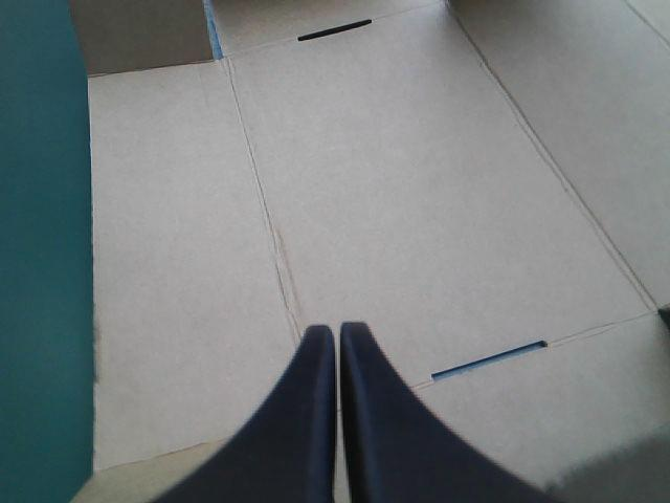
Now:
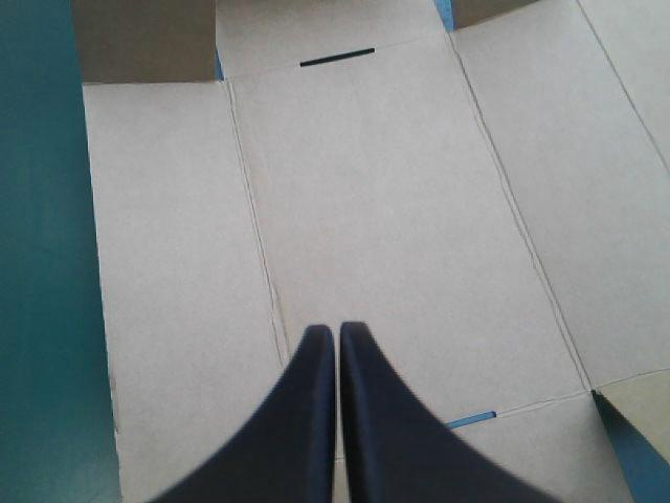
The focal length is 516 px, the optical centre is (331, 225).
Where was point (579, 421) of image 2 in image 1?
[650, 345]
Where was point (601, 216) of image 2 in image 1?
[632, 138]
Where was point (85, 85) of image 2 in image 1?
[89, 77]
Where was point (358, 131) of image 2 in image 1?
[360, 87]
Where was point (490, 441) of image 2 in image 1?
[543, 374]
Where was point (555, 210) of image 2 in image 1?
[580, 136]
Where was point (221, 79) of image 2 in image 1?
[220, 57]
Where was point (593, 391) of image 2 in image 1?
[659, 310]
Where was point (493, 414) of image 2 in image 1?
[543, 344]
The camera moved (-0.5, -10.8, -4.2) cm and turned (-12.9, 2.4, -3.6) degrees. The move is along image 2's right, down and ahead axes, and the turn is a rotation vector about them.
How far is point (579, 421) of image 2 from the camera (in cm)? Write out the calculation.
Match in image 1: (650, 345)
Lens distortion: small
With the camera's turn undone = (650, 345) rotated by (12.9, -2.4, 3.6) degrees = (608, 243)
Parallax in y = 243 - 421 = -178 px
Pixels from centre = 243 - 225 = 18 px
Depth = (focal length × move down - pixels from centre × move ahead) / parallax = (516 × (-10.8) - 18 × (-4.2)) / (-178) = (-5572.8 - (-75.6)) / (-178) = -5497.2 / (-178) = 30.9 cm
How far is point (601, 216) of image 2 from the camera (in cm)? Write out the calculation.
Match in image 1: (632, 138)
Lens distortion: small
With the camera's turn undone = (632, 138) rotated by (12.9, -2.4, 3.6) degrees = (630, 35)
Parallax in y = 35 - 216 = -181 px
Pixels from centre = 35 - 225 = -190 px
Depth = (focal length × move down - pixels from centre × move ahead) / parallax = (516 × (-10.8) - (-190) × (-4.2)) / (-181) = (-5572.8 - 798) / (-181) = -6370.8 / (-181) = 35.2 cm
